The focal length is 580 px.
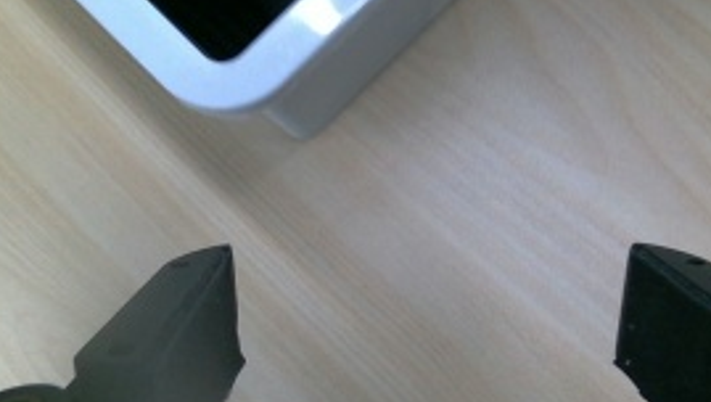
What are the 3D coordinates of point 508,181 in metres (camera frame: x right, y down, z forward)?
(0.049, -0.006, 0.184)

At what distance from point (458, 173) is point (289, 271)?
0.063 m

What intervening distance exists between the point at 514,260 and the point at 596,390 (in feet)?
0.158

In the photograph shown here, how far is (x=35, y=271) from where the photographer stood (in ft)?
0.641

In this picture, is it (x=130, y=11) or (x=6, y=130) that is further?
(x=6, y=130)

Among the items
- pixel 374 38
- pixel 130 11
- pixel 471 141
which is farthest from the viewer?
pixel 471 141

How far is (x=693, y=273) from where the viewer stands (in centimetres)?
8.1

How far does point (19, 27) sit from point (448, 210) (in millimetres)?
160

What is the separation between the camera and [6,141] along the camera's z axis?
0.662ft

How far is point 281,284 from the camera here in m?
0.187

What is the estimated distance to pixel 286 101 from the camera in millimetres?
153

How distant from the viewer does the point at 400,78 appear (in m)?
0.191

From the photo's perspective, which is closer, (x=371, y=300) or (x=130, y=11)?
(x=130, y=11)

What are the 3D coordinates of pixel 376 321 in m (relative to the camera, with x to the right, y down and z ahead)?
(0.007, 0.039, 0.183)

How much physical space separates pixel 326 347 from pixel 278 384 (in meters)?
0.020

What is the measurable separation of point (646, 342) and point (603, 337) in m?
0.096

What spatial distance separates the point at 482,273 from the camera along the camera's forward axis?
18.1 cm

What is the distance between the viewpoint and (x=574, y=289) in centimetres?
17.8

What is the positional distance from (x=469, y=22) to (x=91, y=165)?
0.134 meters

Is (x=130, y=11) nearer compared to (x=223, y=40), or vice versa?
(x=130, y=11)

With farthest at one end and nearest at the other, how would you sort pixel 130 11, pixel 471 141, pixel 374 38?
pixel 471 141 > pixel 374 38 > pixel 130 11

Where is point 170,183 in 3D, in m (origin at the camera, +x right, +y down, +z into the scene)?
(-0.061, -0.005, 0.194)

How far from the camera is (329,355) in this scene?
0.600ft
